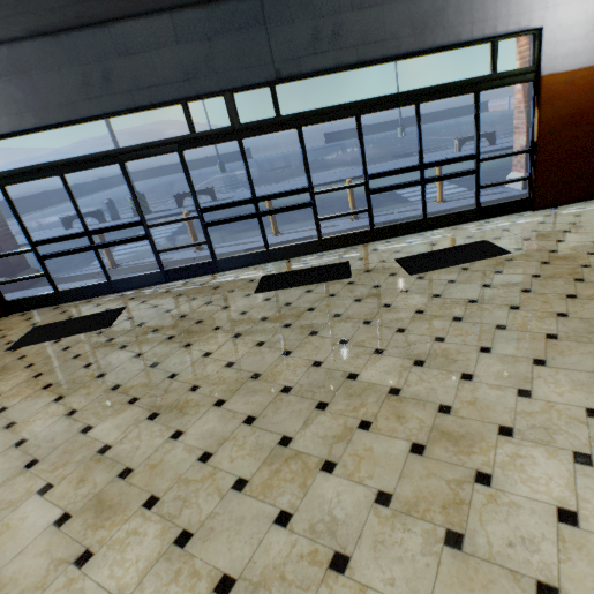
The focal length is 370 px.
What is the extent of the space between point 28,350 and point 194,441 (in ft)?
13.0

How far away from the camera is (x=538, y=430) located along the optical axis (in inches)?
94.4

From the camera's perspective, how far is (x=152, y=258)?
923cm

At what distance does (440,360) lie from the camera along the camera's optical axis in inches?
130

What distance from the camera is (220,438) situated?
120 inches

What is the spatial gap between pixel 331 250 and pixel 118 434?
4.67 meters

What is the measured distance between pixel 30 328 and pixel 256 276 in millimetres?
3803

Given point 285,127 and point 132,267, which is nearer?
point 285,127

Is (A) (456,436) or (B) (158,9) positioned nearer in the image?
(A) (456,436)

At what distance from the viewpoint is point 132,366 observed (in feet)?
14.8

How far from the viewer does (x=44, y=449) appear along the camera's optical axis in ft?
11.3

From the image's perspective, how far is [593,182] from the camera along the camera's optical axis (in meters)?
6.36

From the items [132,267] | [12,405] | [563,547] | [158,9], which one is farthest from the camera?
[132,267]

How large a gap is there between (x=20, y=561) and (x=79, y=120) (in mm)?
5925

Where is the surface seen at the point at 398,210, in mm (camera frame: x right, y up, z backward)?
(2471, 2085, -8716)

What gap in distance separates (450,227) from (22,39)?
23.9ft

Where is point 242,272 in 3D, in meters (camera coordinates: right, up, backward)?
(-0.96, 0.44, -6.83)

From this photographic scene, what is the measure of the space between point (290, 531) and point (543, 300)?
11.3 ft

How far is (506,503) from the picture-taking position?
2025mm

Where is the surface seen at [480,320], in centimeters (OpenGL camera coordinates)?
(194, -24, -375)

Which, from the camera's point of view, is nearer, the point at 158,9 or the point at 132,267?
the point at 158,9

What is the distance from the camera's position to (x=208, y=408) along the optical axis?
11.3 ft

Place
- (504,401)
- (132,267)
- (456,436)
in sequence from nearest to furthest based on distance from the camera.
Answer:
(456,436)
(504,401)
(132,267)
